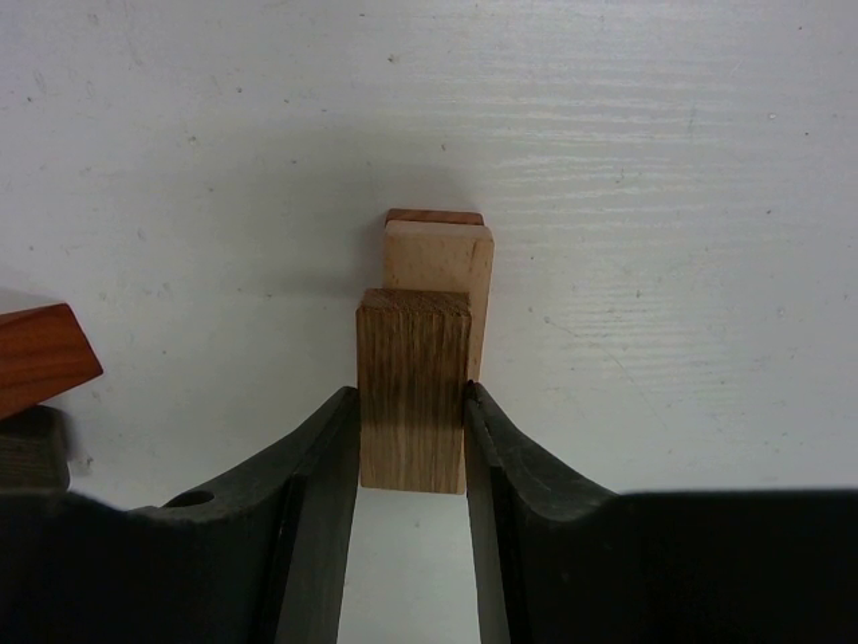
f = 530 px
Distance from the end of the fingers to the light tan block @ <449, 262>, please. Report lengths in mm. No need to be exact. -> 38 millimeters
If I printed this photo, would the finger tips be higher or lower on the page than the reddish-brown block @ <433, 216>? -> lower
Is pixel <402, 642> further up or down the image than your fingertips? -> down
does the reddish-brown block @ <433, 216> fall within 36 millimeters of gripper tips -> no
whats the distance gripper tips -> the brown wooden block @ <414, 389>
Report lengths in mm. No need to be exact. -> 9 millimeters
